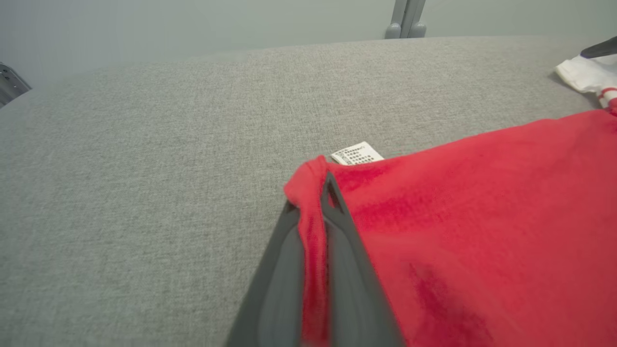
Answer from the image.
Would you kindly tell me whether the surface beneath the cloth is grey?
Yes, the surface beneath the cloth is grey.
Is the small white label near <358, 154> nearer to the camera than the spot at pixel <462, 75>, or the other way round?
Should be the small white label near <358, 154>.
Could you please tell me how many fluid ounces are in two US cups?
16 US fluid ounces
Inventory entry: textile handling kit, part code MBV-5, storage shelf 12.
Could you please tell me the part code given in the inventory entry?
MBV-5
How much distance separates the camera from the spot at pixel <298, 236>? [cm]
Looks like 7.3 cm.
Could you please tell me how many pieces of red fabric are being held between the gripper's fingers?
One piece of red fabric is being held between the fingers.
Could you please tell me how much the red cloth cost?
I'm sorry, but the photo doesn't show what the red cloth cost.
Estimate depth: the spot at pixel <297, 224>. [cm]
It's about 7.7 cm away.
